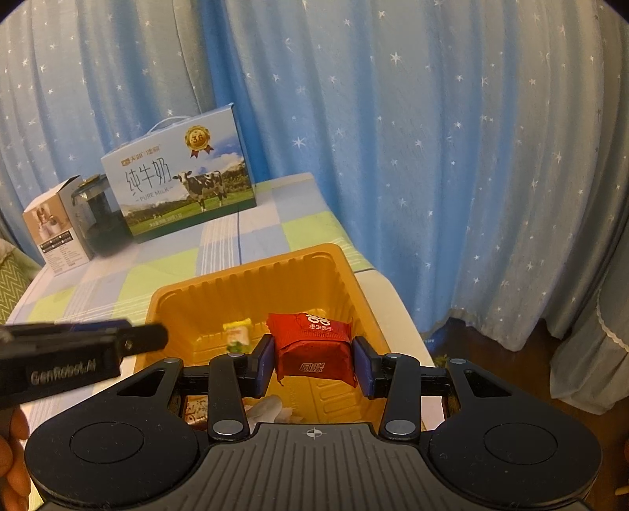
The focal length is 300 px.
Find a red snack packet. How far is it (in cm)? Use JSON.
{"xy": [311, 344], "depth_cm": 12.9}
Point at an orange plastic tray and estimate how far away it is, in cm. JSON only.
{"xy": [315, 281], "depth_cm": 31.9}
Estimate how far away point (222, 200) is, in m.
0.54
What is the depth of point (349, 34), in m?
0.48
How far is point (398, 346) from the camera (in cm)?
27.8
